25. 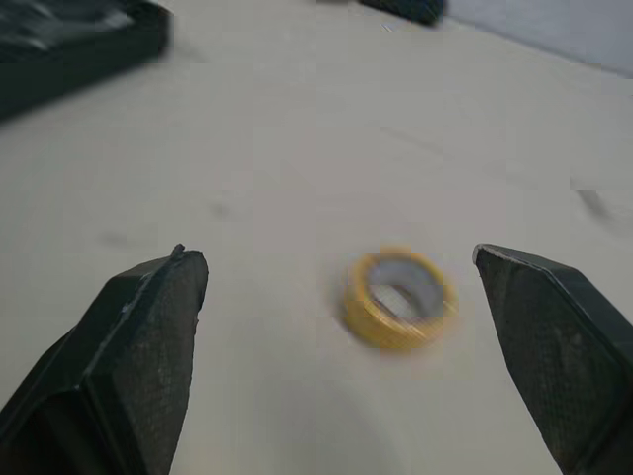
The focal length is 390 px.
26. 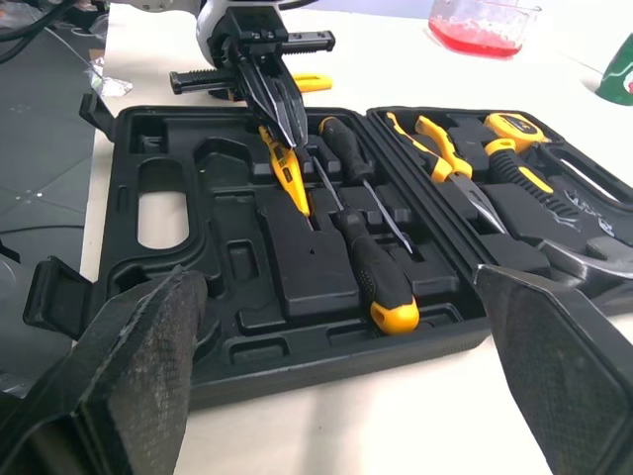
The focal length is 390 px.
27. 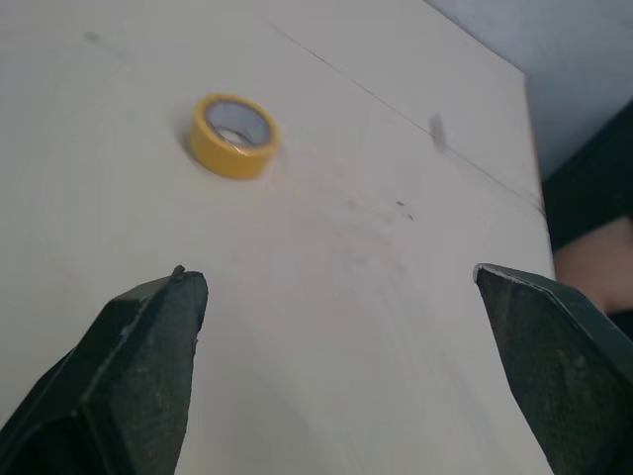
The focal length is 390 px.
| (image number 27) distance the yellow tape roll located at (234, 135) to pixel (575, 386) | 19.6 cm |
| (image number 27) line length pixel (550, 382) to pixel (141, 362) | 7.1 cm |
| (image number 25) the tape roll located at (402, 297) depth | 18.1 cm |
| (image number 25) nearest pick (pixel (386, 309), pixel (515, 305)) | Pixel (515, 305) |
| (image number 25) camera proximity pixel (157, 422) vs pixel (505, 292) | Pixel (157, 422) |
